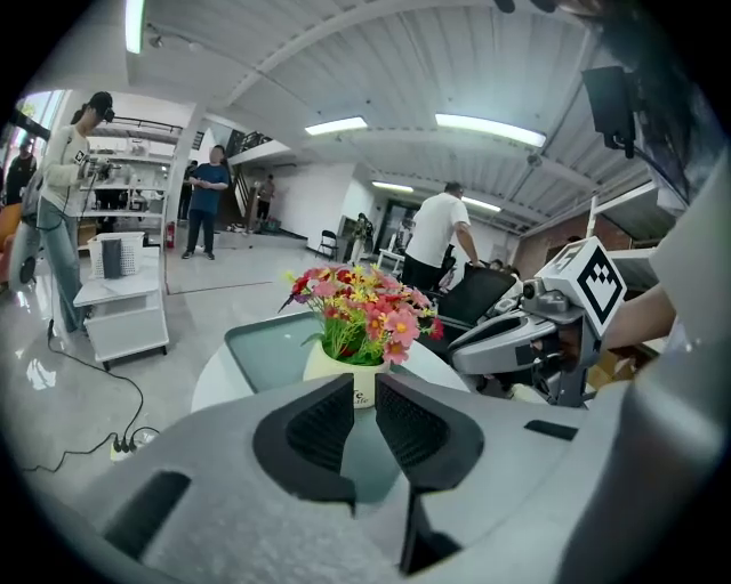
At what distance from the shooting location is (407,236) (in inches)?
118.04

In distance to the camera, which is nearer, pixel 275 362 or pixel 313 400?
pixel 313 400

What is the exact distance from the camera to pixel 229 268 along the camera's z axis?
2122mm

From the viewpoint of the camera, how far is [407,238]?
300.9 centimetres

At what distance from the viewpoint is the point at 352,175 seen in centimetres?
406.0

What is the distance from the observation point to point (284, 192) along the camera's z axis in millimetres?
4785

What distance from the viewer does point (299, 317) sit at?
0.413 metres

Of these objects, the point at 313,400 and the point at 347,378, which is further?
the point at 347,378

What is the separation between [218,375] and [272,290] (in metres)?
2.073

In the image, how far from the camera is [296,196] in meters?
4.693

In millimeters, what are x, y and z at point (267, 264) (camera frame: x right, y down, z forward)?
(-1773, -468, 2836)

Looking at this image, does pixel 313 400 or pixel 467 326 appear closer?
pixel 313 400

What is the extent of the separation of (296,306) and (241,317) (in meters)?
0.634

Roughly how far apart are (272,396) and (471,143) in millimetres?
3341

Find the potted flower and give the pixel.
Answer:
(362, 321)

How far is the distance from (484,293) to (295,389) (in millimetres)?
1081

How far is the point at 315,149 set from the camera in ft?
11.361

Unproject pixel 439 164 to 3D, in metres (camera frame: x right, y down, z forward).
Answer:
(1.535, -2.663, 3.026)
